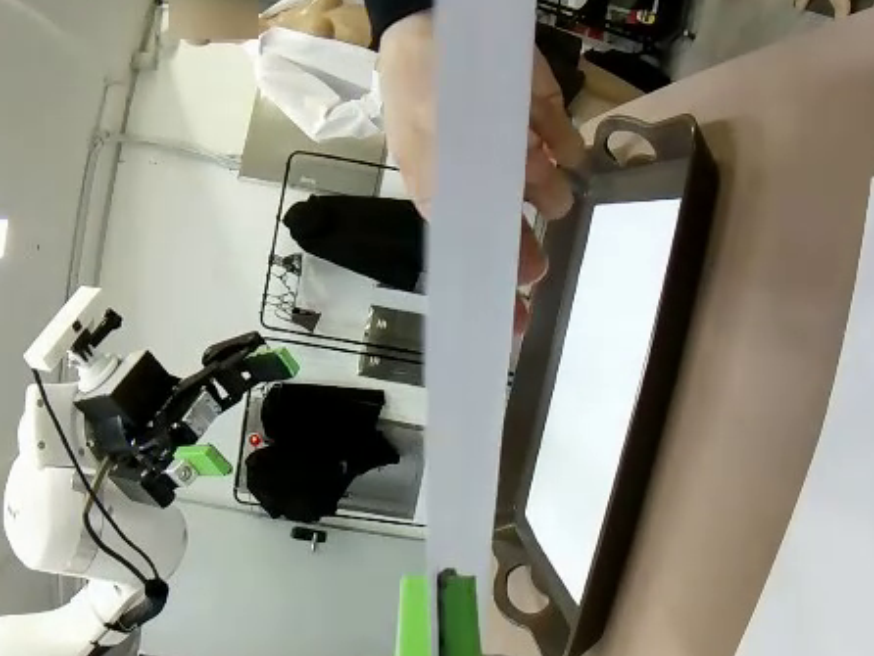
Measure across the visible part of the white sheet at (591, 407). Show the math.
Real size ~ 30.3 cm
Edges: (554, 571), (639, 202)
Size in pixels = sqrt((639 - 554)**2 + (571 - 202)**2) = 379 px
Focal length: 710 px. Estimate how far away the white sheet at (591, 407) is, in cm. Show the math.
Distance from the camera = focal length * real size / size in pixels = 710 * 30.3 / 379 = 56.8 cm
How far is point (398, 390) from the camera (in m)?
4.27
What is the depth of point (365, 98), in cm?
189.1
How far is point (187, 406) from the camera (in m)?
0.50
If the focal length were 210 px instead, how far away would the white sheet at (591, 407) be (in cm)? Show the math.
Distance from the camera = focal length * real size / size in pixels = 210 * 30.3 / 379 = 16.8 cm
